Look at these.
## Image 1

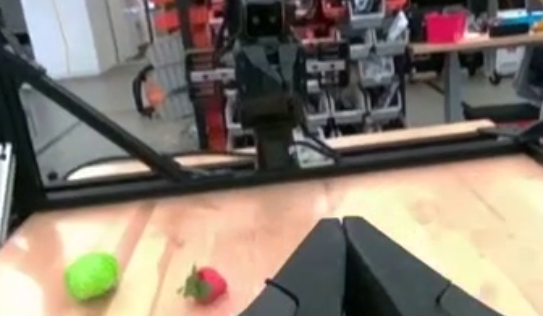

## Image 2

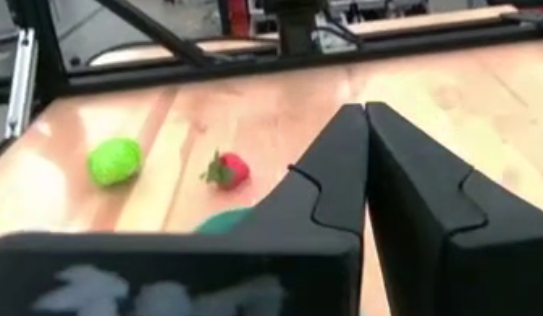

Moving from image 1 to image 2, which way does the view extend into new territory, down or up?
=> Down.
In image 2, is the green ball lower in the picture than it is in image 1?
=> No.
